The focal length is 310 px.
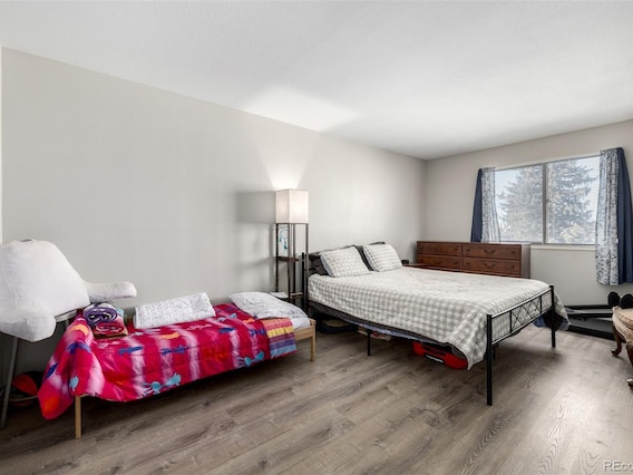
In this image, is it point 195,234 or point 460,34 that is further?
point 195,234

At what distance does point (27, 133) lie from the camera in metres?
2.31

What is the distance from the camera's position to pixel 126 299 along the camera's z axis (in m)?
2.74

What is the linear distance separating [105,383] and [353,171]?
3.76 metres

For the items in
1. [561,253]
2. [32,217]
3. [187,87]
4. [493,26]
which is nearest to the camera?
[493,26]

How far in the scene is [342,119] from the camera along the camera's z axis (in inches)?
143

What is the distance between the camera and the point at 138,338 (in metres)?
2.11

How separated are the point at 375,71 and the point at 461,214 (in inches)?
139

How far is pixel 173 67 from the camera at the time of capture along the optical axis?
2507 millimetres

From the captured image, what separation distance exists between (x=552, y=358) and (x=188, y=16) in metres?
3.94

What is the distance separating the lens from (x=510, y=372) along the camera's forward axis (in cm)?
253

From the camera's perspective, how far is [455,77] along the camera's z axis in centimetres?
263

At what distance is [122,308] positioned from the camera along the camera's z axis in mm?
2708

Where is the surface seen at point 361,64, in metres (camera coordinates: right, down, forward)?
(0.35, -1.36, 2.43)

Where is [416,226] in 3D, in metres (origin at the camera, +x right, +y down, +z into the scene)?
(1.81, -0.19, 5.59)

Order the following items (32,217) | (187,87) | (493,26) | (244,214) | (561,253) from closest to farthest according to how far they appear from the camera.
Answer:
(493,26)
(32,217)
(187,87)
(244,214)
(561,253)

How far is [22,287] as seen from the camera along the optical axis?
72.5 inches

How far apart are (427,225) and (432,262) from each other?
893mm

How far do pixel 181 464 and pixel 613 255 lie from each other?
16.0 feet

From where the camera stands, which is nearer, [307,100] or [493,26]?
[493,26]

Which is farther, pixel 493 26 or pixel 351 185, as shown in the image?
pixel 351 185

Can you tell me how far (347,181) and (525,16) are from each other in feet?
9.10

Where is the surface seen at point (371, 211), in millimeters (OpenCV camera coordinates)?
(865, -410, 4841)
